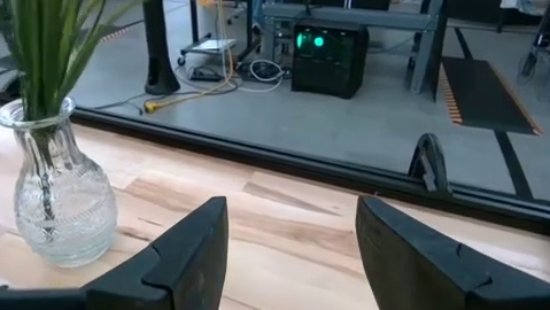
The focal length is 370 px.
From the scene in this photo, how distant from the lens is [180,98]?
9.261 feet

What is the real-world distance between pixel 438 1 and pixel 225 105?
1710 mm

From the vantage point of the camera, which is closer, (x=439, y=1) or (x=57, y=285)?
(x=57, y=285)

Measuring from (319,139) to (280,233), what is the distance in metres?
2.007

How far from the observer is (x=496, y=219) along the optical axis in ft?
1.242

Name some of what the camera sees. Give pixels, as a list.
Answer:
- clear vase [57,200]

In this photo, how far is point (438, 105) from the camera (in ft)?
9.295

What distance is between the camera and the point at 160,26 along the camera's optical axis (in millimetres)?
2713

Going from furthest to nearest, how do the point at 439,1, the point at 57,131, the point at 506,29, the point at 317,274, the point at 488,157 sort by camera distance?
the point at 506,29 → the point at 439,1 → the point at 488,157 → the point at 317,274 → the point at 57,131

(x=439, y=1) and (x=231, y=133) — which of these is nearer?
(x=231, y=133)

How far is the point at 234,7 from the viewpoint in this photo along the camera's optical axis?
12.103 ft

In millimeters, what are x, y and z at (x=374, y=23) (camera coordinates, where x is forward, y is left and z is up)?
(2842, -751, 996)

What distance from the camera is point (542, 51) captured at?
323.5cm

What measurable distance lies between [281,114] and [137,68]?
5.224ft

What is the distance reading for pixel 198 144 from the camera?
462 millimetres

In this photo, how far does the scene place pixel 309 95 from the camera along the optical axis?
2925mm

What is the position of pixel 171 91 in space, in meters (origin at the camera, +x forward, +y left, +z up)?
(2.946, 0.833, 0.512)

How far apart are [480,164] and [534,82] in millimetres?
1734
